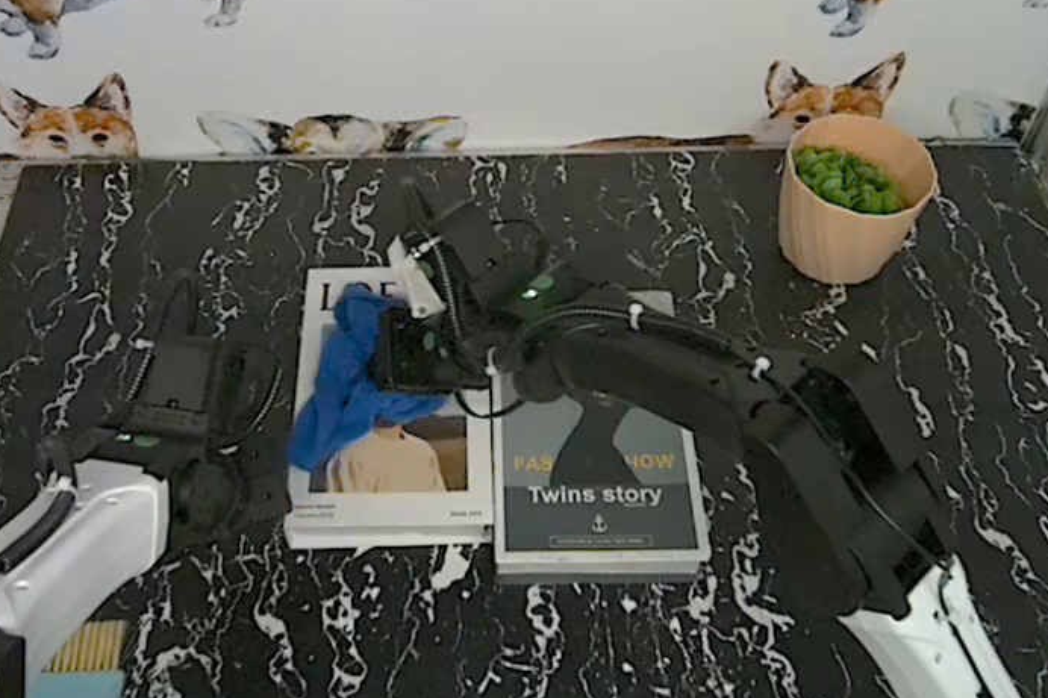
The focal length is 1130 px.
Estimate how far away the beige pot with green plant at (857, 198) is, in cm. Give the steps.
Actual size ~ 17.0 cm
Edge pixels: (857, 112), (857, 283)
Apparent size = 283 - 112 = 171 px
Depth = focal length * actual size / apparent size = 1130 * 17.0 / 171 = 112.3 cm
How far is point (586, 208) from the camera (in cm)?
120.6
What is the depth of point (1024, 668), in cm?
88.7
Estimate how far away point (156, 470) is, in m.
0.639
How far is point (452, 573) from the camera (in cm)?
94.0
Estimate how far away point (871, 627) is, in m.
0.629
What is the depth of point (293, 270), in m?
1.148
